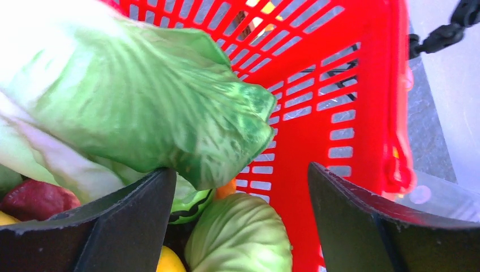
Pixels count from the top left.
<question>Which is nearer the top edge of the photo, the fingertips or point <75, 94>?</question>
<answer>point <75, 94></answer>
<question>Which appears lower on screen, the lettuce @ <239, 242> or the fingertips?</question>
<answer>the lettuce @ <239, 242></answer>
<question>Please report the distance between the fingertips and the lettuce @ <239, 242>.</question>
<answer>2.6 in</answer>
